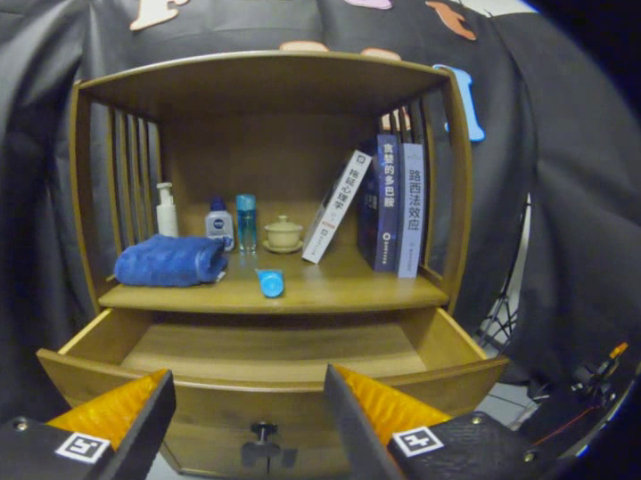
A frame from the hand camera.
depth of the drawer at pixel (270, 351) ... 43.1 centimetres
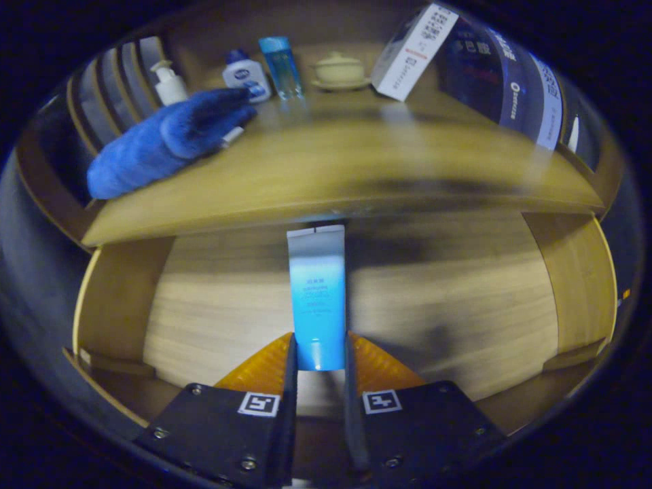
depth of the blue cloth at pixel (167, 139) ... 11.0 centimetres
